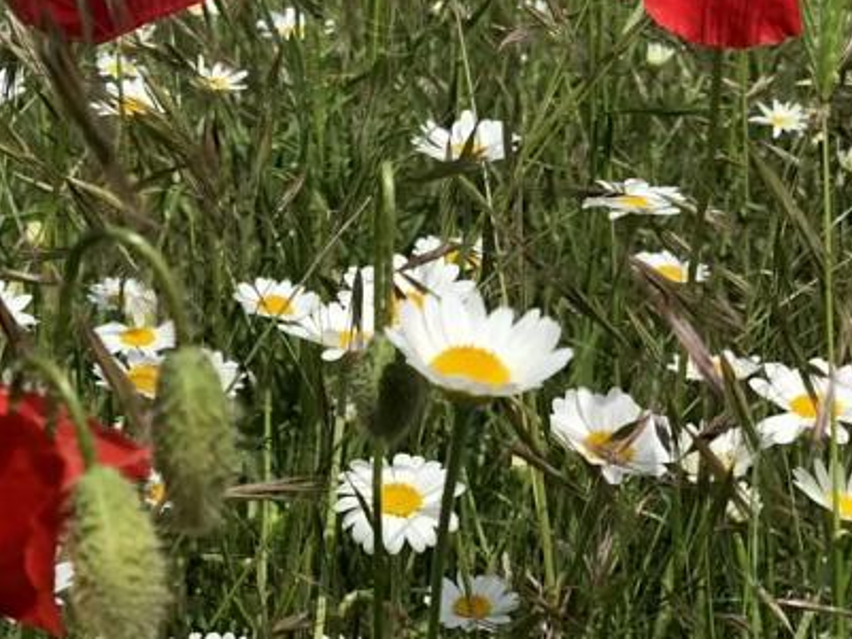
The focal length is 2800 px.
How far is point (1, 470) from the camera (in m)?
0.478
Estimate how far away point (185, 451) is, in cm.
46.7
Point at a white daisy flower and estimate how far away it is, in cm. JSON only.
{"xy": [479, 347], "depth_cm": 62.0}
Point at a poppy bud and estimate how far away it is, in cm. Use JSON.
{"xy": [194, 440], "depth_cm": 46.9}
